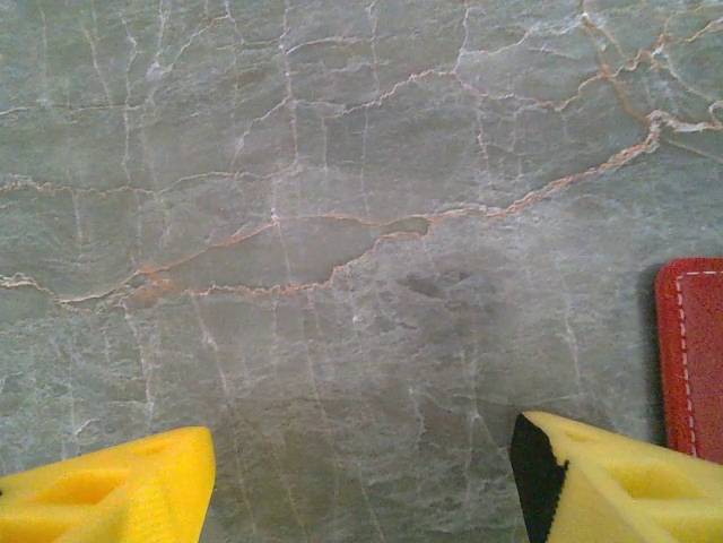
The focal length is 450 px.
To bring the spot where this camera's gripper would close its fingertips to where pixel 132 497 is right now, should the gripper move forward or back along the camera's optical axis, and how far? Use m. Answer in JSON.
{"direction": "back", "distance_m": 0.030}

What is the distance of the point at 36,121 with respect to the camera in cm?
12.3

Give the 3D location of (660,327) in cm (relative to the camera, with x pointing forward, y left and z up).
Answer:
(9.0, -6.2, -1.1)

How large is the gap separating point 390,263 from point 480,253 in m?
0.021

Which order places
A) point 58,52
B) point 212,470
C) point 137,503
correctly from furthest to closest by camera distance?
point 58,52, point 212,470, point 137,503

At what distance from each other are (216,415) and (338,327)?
3.7 centimetres

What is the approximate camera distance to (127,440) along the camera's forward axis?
4.33 inches

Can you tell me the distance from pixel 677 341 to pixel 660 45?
65 millimetres

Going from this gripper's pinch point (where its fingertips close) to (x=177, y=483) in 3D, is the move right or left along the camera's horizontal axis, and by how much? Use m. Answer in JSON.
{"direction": "left", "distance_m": 0.033}

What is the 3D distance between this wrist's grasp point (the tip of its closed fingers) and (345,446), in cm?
1.0

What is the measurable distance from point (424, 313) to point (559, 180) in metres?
0.043

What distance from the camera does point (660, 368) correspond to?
3.62 inches

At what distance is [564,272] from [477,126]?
39 millimetres

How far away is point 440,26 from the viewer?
10.7cm

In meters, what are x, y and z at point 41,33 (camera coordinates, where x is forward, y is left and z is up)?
(0.126, 0.090, 0.068)

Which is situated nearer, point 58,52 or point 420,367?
point 420,367

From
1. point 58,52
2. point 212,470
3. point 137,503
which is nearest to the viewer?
point 137,503

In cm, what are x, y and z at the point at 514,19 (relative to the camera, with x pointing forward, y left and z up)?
(10.4, -3.8, 6.0)

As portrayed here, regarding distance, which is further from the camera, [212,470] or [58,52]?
[58,52]

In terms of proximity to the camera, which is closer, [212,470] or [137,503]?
[137,503]

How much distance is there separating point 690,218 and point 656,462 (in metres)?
0.054

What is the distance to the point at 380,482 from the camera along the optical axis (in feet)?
0.325

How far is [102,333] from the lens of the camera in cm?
11.4

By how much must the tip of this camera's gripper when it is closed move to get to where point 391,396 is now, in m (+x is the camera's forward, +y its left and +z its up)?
(0.007, -0.007, 0.007)

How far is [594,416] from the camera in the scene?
0.306ft

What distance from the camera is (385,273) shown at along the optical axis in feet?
0.339

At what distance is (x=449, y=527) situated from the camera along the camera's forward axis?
9.6cm
